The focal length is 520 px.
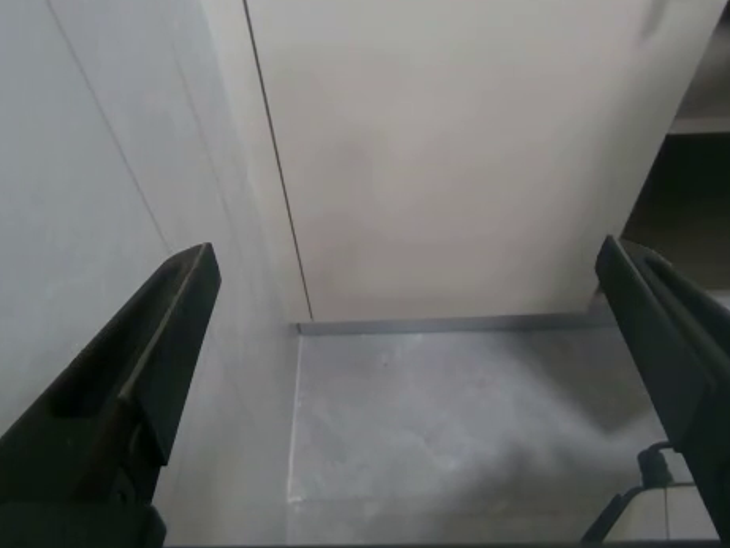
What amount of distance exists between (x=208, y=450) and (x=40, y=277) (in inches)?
8.71

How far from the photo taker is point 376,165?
514 millimetres

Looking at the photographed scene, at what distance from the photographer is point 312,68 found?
433mm

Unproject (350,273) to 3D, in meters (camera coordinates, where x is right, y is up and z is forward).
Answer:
(-0.017, 0.001, 0.634)

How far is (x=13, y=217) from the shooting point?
0.579ft

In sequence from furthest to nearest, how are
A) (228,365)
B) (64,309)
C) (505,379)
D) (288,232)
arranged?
1. (505,379)
2. (288,232)
3. (228,365)
4. (64,309)

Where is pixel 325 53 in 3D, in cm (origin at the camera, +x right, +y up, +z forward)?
(-3.2, 18.0, 42.4)

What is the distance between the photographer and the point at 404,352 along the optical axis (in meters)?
0.794

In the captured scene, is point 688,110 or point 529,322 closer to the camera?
point 688,110

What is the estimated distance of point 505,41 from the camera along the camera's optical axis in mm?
423

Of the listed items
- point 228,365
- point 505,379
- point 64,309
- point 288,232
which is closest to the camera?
point 64,309

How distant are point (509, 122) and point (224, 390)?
13.67 inches

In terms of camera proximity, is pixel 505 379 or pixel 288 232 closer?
pixel 288 232

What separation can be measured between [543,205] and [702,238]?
0.369 m

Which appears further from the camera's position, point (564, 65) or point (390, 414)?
point (390, 414)

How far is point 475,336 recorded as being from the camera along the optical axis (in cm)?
81.5

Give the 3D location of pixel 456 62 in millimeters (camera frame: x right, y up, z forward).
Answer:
(77, 178, 435)

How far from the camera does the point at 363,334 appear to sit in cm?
81.4

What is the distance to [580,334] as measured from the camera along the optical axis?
0.815m

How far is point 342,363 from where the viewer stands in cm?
78.1

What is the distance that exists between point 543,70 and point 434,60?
0.097 m

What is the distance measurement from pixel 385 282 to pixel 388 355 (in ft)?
0.588

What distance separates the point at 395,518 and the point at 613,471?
0.298 metres
